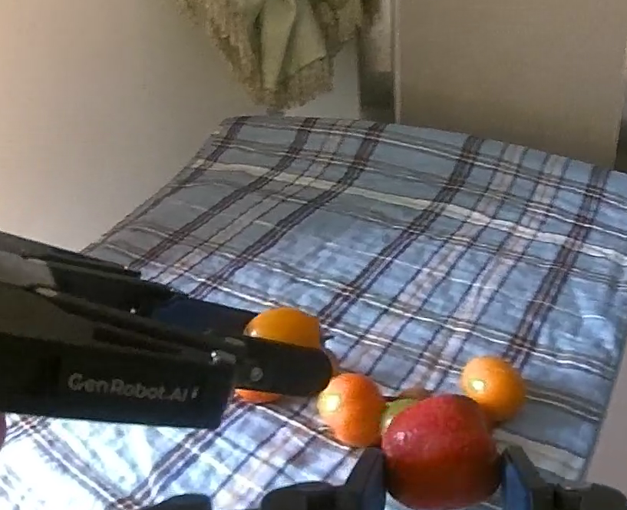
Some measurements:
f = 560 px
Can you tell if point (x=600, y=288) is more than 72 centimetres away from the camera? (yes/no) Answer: No.
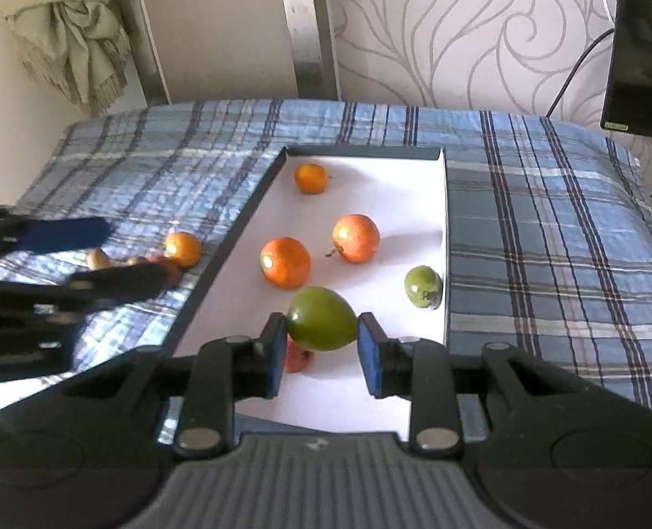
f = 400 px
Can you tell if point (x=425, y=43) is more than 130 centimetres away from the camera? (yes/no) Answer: No.
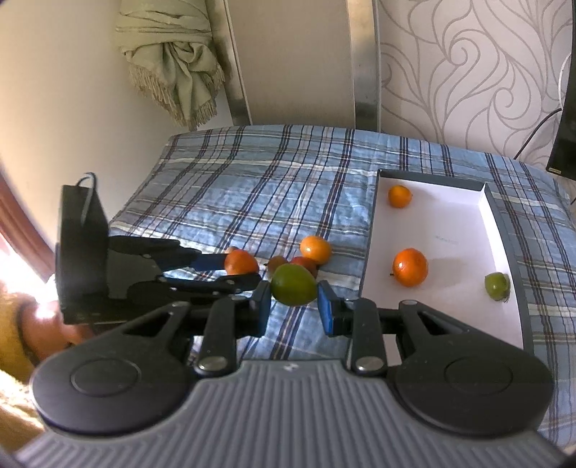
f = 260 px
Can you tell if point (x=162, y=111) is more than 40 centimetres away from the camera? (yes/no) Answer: Yes.
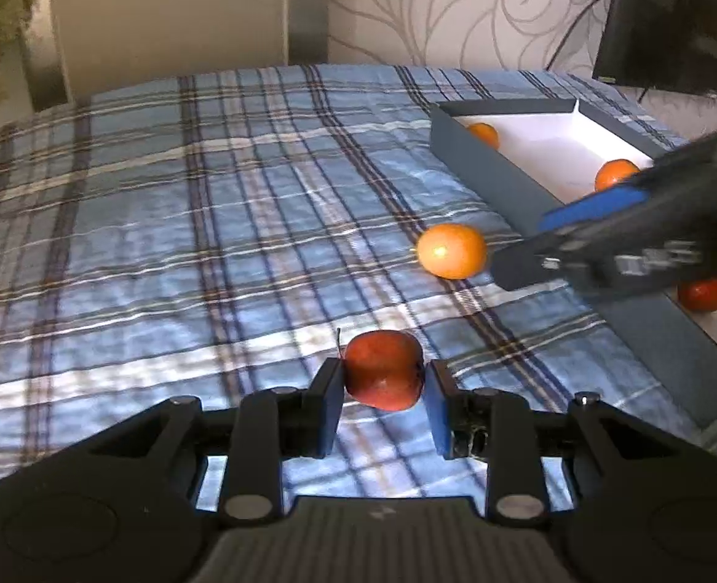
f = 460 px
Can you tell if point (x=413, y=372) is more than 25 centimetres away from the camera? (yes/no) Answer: No.
